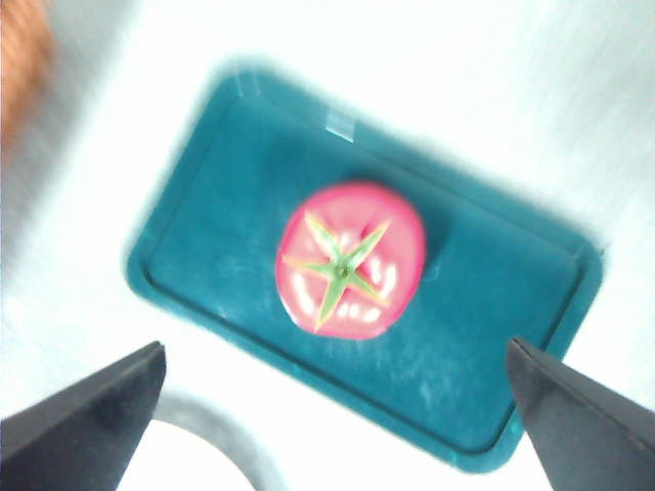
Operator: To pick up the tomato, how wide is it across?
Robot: 7.0 centimeters
